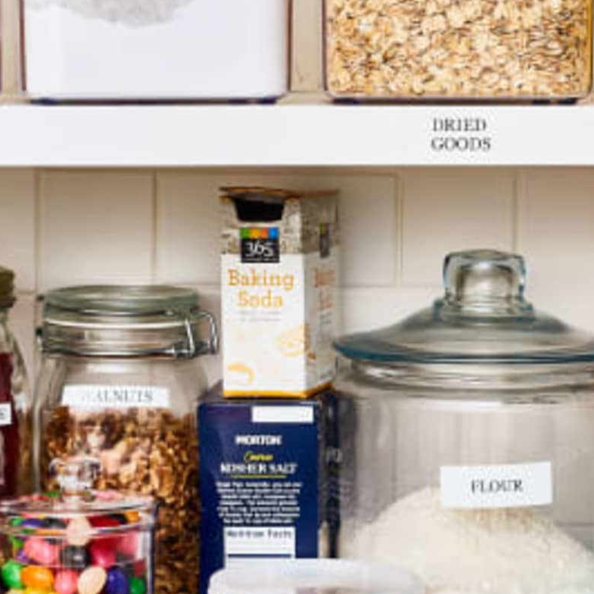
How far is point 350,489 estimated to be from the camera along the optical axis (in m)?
1.36

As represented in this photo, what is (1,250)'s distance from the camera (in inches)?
60.7

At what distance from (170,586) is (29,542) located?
156mm

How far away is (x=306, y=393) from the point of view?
1.34 meters

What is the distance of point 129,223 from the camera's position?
1.54 meters

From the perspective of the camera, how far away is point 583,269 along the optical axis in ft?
5.02

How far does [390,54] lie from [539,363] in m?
0.27

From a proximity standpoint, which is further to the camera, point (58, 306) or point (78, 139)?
point (58, 306)

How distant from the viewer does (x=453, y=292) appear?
4.43 feet

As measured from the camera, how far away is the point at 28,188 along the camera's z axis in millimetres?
1539

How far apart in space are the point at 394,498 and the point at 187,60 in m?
0.38

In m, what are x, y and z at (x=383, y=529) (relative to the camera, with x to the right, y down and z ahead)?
(0.06, 0.17, 1.32)

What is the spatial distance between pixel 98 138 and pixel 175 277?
0.38m

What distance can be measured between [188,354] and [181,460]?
0.27 ft

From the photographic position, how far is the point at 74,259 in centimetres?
154

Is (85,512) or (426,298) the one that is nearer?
(85,512)

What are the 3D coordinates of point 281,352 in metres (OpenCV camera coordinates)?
(-0.01, 0.04, 1.33)

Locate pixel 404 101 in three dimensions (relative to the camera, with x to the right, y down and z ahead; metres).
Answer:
(0.07, -0.13, 1.18)

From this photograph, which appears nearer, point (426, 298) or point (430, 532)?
point (430, 532)

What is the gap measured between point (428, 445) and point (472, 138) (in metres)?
0.27

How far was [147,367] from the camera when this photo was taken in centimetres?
138
